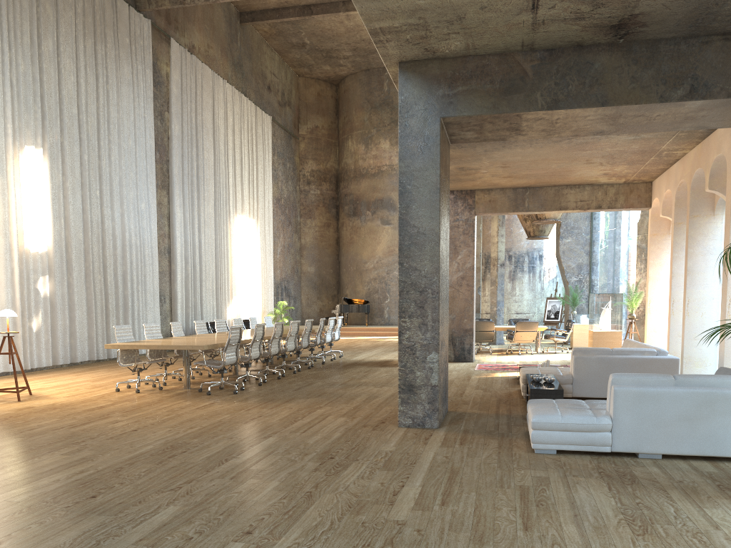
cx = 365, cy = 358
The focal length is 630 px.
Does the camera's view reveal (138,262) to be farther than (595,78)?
Yes

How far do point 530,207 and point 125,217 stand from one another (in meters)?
9.54

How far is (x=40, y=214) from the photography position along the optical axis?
1255 cm

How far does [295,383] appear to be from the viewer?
10.6m

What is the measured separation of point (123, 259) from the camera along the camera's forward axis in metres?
15.3

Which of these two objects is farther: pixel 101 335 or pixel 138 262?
pixel 138 262

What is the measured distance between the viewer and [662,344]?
528 inches

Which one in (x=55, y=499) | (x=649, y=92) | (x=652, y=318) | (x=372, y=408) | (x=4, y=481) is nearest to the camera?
(x=55, y=499)

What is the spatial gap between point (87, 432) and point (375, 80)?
81.1 feet

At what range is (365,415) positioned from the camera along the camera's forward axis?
757 centimetres

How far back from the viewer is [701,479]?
15.7ft

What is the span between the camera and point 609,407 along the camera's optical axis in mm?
5636

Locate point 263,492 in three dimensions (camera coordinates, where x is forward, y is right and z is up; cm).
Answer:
(450, -73, -96)

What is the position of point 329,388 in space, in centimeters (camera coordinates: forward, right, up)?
(999, -57, -47)

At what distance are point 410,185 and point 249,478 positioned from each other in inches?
139

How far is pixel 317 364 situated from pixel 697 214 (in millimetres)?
7810

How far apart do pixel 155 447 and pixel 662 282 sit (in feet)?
37.2

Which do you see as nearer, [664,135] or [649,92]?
[649,92]

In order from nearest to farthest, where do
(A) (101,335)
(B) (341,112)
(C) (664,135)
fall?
(C) (664,135), (A) (101,335), (B) (341,112)

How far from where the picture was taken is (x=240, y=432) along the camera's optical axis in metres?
6.60

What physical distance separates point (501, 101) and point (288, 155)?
22252 millimetres

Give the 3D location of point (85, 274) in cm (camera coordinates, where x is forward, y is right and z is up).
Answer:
(1398, -625, 188)

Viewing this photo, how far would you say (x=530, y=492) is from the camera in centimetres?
448
